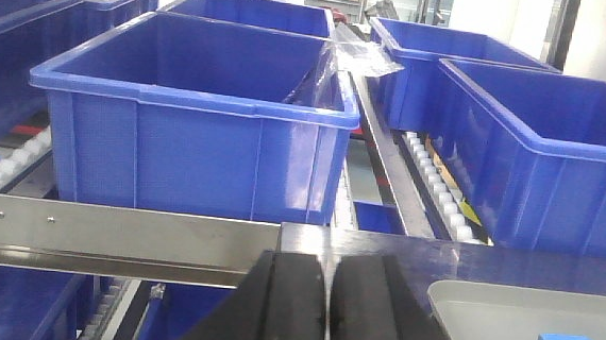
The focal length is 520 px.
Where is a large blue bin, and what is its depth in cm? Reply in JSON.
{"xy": [170, 120], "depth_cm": 57.5}
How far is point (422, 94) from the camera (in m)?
1.078
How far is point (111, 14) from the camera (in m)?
1.040
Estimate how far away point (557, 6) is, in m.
1.375
